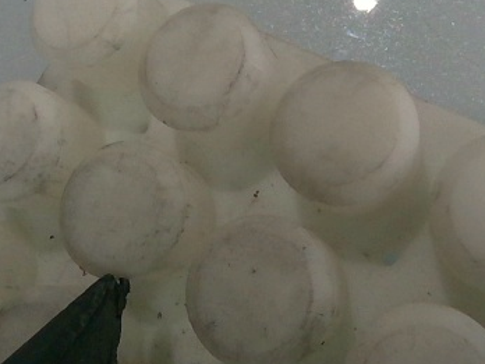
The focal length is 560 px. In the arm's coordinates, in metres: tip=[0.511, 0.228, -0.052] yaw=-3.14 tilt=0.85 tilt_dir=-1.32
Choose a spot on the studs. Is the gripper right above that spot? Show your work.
Studs: pixel (346, 134)
Going straight down, the gripper lands at: (324, 280)
Error right in the picture ≈ 0.006 m
Error up in the picture ≈ 0.025 m
Picture right, in the arm's axes = (cos(yaw), sin(yaw)) = (cos(-3.14), sin(-3.14)) = (-1.000, -0.002)
Picture up, in the arm's axes = (-sin(yaw), cos(yaw)) = (0.002, -1.000)
Move = error right × picture right + error up × picture up = 0.006 × (-1.000, -0.002) + 0.025 × (0.002, -1.000) = (-0.006, -0.025) m
Goal = tip + move = (0.511, 0.228) + (-0.006, -0.025) = (0.505, 0.203) m
Length of the move = √((-0.006)² + (-0.025)²) = 0.026 m
Lined up (within 0.02 m)? 0.026 ≥ 0.02, so no
